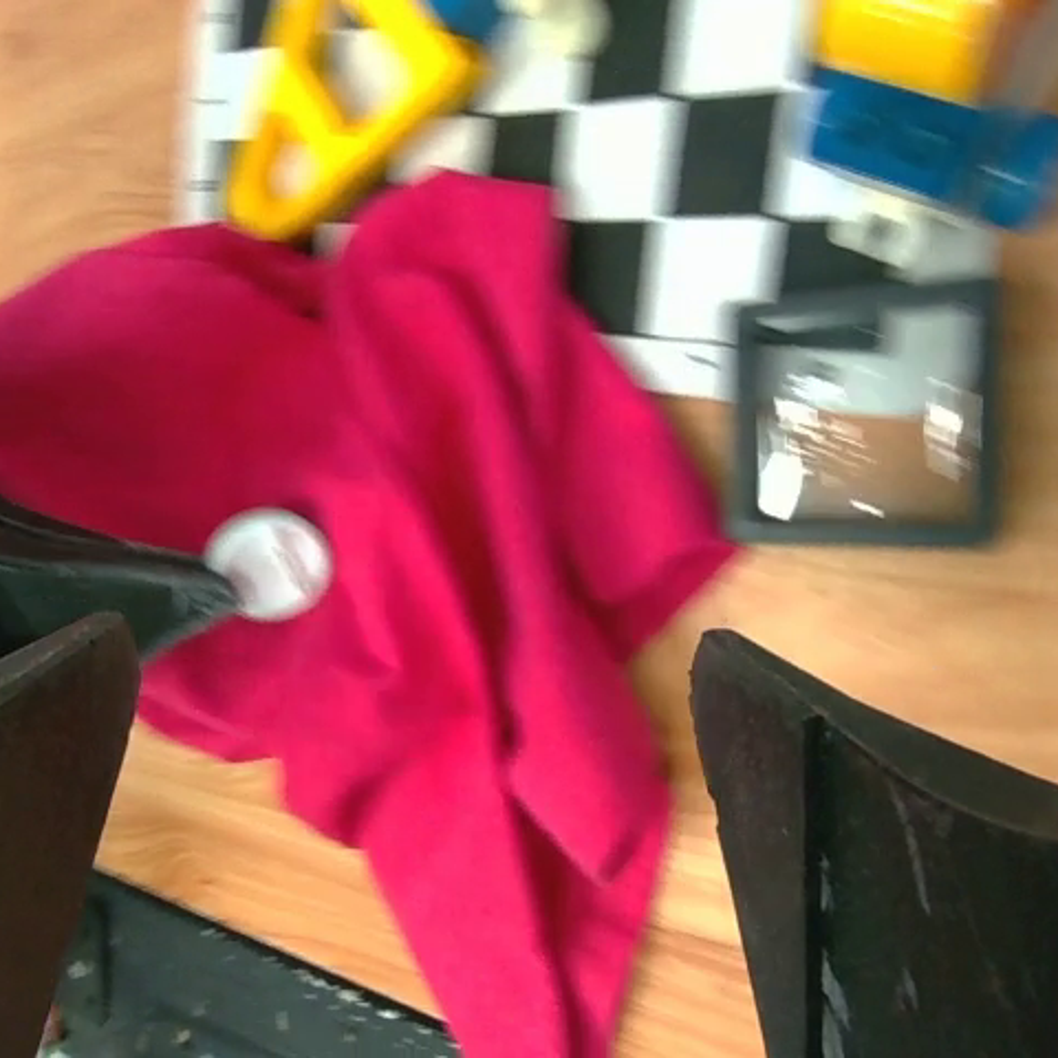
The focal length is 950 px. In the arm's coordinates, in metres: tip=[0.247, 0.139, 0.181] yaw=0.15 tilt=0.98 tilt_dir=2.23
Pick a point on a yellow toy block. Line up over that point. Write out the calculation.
Yellow toy block: at (926, 45)
Spot straight below the gripper: (767, 553)
Error right in the picture ≈ 0.057 m
Error up in the picture ≈ 0.107 m
Picture right, in the arm's axes = (cos(yaw), sin(yaw)) = (cos(0.15), sin(0.15)) = (0.989, 0.149)
Picture up, in the arm's axes = (-sin(yaw), cos(yaw)) = (-0.149, 0.989)
Move = error right × picture right + error up × picture up = 0.057 × (0.989, 0.149) + 0.107 × (-0.149, 0.989) = (0.040, 0.114) m
Goal = tip + move = (0.247, 0.139) + (0.040, 0.114) = (0.287, 0.253) m
Length of the move = √(0.040² + 0.114²) = 0.121 m
Lined up before moving (within 0.02 m)? 0.121 ≥ 0.02, so no
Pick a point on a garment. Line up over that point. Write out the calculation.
Garment: at (382, 391)
Spot straight below the gripper: (767, 553)
Error right in the picture ≈ -0.123 m
Error up in the picture ≈ 0.053 m
Picture right, in the arm's axes = (cos(yaw), sin(yaw)) = (cos(0.15), sin(0.15)) = (0.989, 0.149)
Picture up, in the arm's axes = (-sin(yaw), cos(yaw)) = (-0.149, 0.989)
Move = error right × picture right + error up × picture up = -0.123 × (0.989, 0.149) + 0.053 × (-0.149, 0.989) = (-0.130, 0.034) m
Goal = tip + move = (0.247, 0.139) + (-0.130, 0.034) = (0.117, 0.173) m
Length of the move = √((-0.130)² + 0.034²) = 0.134 m
Lined up before moving (within 0.02 m)? 0.134 ≥ 0.02, so no
